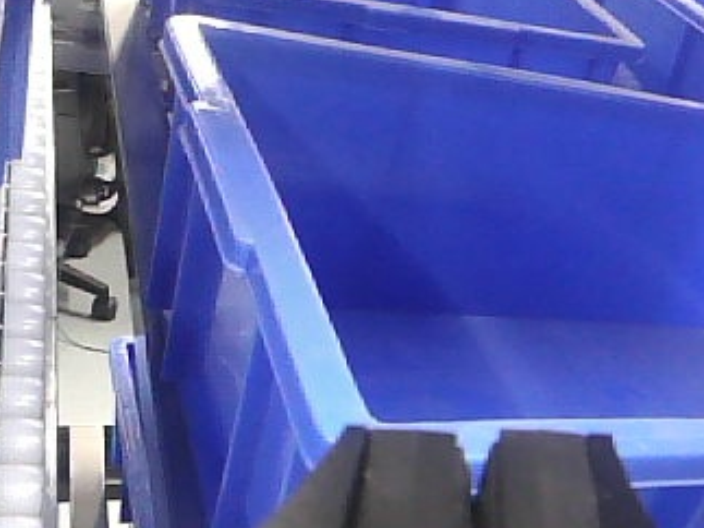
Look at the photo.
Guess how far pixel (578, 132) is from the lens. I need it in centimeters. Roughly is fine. That's 69 centimeters.
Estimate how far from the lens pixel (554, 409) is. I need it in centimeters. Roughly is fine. Close to 64 centimeters.
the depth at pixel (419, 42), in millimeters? It's roughly 759 millimeters from the lens.
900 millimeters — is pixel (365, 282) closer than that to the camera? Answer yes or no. yes
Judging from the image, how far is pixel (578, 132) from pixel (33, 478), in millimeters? It's about 385 millimeters.
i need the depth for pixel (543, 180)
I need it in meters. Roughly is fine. Depth: 0.69 meters.
